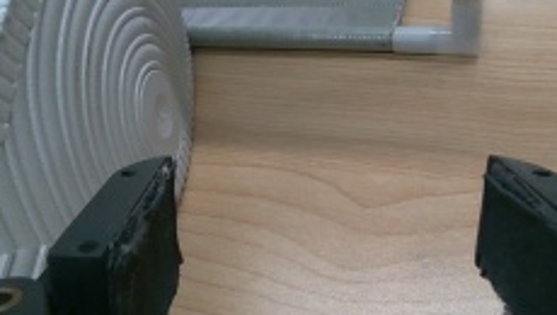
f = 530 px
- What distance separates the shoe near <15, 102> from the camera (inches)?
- 4.9 in
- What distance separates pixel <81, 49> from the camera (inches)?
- 5.9 in
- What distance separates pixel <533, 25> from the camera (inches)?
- 8.8 in
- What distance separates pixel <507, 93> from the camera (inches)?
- 8.1 in
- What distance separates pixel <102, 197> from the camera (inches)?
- 3.3 in
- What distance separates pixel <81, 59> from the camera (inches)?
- 5.9 in
